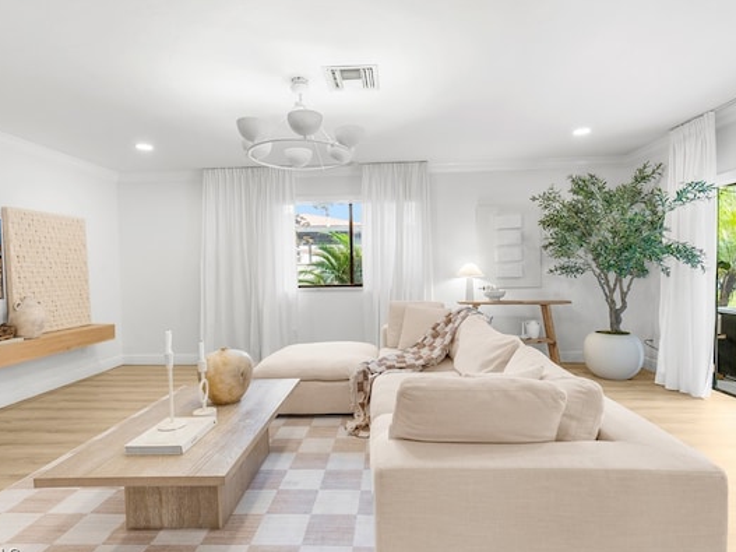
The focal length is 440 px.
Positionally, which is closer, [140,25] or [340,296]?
[140,25]

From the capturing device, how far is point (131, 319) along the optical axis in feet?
18.9

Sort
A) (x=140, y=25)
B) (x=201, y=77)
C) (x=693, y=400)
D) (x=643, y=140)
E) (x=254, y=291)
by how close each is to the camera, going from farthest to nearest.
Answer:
1. (x=254, y=291)
2. (x=643, y=140)
3. (x=693, y=400)
4. (x=201, y=77)
5. (x=140, y=25)

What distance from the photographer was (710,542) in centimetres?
128

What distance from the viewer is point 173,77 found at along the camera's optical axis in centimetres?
291

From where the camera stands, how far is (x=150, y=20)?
224cm

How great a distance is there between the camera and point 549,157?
5263 mm

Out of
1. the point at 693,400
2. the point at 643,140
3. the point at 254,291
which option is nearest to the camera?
the point at 693,400

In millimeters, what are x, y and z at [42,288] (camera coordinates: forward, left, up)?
(4392, 3244, -124)

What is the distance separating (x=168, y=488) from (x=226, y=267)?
147 inches

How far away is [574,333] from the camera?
5436 mm

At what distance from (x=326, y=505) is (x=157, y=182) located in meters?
4.93

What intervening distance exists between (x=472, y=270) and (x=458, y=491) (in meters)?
3.93

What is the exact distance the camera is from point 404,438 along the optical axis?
1.51m

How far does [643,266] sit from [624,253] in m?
0.23

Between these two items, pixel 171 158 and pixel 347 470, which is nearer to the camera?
pixel 347 470

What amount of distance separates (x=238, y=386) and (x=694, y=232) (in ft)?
13.7

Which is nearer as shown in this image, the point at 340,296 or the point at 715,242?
the point at 715,242

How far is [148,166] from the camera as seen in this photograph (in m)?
5.43

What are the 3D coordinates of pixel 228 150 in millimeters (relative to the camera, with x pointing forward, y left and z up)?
(4747, 1509, 1361)

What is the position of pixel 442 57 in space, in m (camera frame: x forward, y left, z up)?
(2.67, -0.45, 1.33)

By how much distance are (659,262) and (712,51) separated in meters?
2.05

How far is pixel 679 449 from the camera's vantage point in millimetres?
1409
